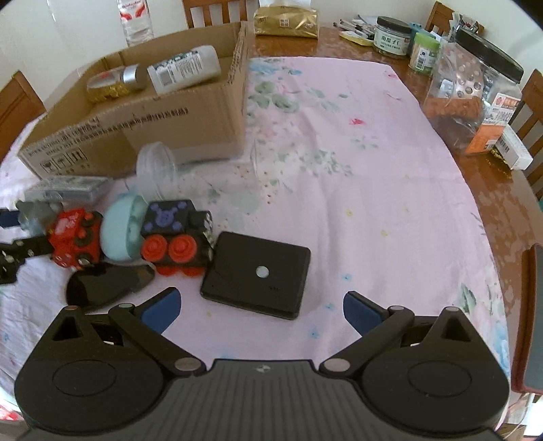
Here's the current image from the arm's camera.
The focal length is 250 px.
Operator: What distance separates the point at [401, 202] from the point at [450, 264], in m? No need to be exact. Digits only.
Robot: 0.07
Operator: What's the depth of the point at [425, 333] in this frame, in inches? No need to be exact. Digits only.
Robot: 3
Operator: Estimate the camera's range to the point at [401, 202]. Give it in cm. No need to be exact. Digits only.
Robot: 20
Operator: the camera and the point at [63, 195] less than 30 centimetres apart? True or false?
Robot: true
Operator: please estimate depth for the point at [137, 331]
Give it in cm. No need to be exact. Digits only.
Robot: 7
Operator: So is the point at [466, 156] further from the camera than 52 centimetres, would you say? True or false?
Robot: false
